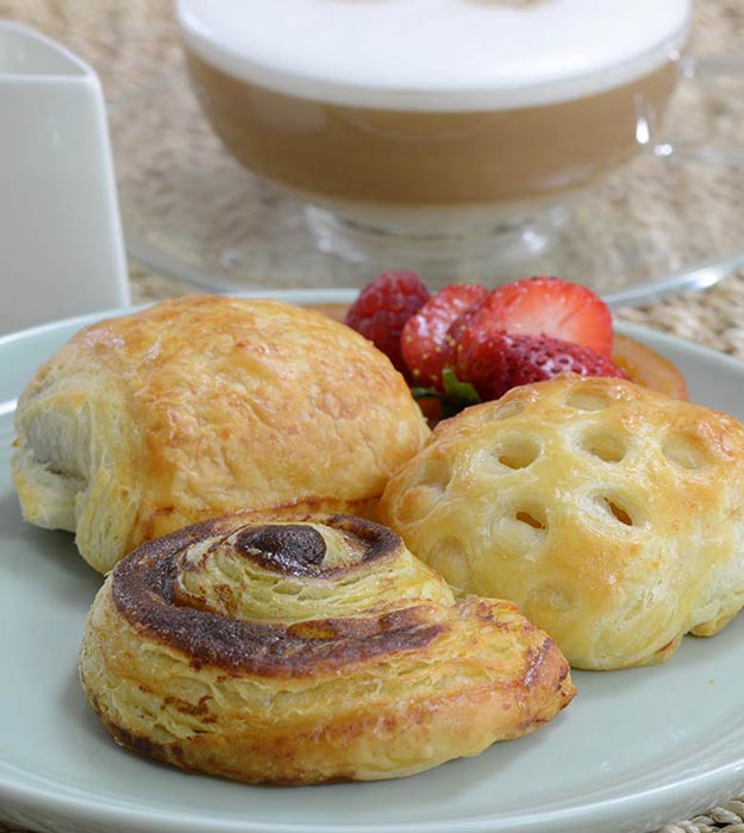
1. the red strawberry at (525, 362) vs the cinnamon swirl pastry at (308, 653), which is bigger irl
The cinnamon swirl pastry.
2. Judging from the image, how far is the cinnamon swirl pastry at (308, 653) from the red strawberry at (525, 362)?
About 106 mm.
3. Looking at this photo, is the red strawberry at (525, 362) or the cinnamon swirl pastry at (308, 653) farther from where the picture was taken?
The red strawberry.
